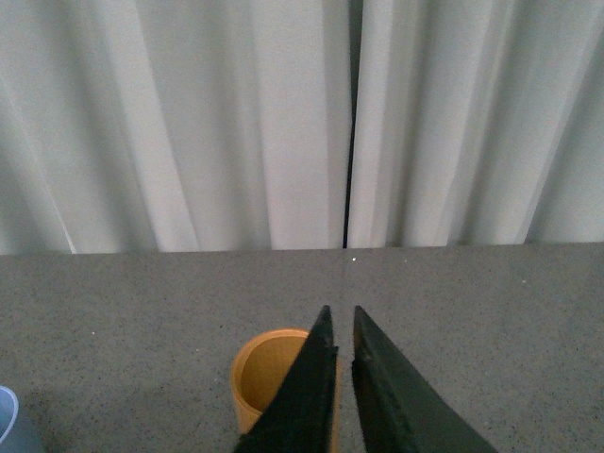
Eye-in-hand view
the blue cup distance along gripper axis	84 millimeters
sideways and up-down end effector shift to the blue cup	left by 214 millimeters and down by 198 millimeters
